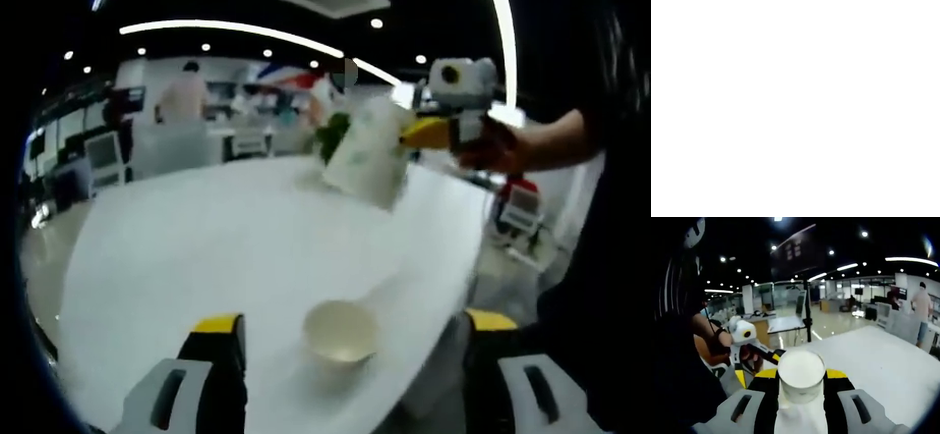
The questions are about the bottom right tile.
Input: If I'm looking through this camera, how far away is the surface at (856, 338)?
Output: ~0.72 metres
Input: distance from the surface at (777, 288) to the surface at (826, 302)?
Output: ~3.61 metres
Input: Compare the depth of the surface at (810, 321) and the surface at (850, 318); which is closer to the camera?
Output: The surface at (810, 321)
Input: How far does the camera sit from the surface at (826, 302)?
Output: ~5.18 metres
